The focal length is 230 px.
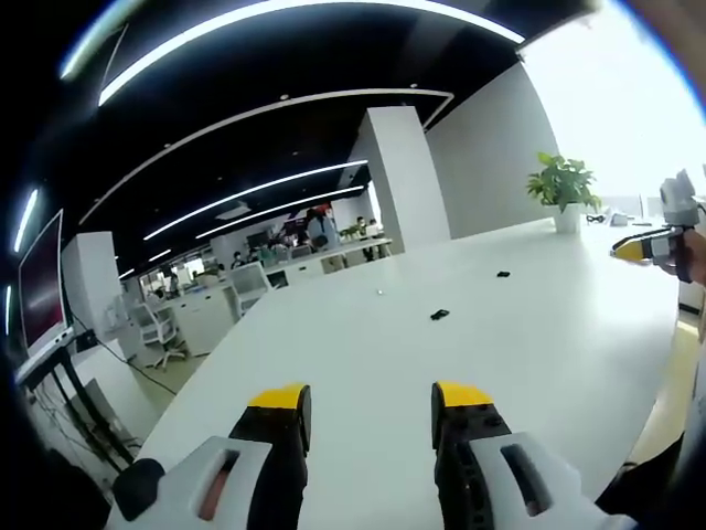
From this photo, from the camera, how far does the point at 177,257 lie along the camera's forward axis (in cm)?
379.3

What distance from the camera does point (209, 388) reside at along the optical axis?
208 millimetres

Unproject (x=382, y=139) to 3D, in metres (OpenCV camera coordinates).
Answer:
(0.249, -1.780, 2.630)

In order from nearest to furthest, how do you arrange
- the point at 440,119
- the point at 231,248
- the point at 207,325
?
the point at 207,325 → the point at 440,119 → the point at 231,248

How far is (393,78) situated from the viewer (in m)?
2.038

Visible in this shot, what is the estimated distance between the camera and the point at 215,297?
2088 millimetres

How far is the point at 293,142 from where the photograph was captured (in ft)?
9.921

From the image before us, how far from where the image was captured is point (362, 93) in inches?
85.90

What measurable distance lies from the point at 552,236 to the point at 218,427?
835mm

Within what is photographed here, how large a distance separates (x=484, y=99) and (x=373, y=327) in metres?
3.348

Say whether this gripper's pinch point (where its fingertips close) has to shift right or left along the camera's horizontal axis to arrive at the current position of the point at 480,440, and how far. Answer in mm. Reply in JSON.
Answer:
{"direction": "right", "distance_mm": 40}

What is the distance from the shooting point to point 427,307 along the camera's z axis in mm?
304

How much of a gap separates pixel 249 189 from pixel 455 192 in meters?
3.495

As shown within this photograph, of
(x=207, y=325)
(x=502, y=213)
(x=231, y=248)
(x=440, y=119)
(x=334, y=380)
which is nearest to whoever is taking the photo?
(x=334, y=380)

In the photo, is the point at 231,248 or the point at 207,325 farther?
the point at 231,248

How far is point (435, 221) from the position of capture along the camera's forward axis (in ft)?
9.589

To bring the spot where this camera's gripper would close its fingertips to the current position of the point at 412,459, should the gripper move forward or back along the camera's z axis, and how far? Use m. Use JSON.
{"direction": "back", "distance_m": 0.028}

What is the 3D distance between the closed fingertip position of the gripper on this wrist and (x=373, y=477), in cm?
6.4

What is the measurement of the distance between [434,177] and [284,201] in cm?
284.2

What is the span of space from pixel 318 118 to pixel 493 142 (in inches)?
92.65

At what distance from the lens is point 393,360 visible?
0.204m

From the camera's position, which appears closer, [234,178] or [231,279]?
[231,279]

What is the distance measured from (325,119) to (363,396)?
11.371 feet

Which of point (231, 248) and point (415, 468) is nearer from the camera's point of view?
point (415, 468)

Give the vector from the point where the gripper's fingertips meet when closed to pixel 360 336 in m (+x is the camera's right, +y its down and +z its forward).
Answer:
(-0.001, 0.018, 0.146)

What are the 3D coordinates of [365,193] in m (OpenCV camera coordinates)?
(0.053, -1.608, 4.268)

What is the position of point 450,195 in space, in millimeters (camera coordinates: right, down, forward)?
(1437, -1345, 3480)
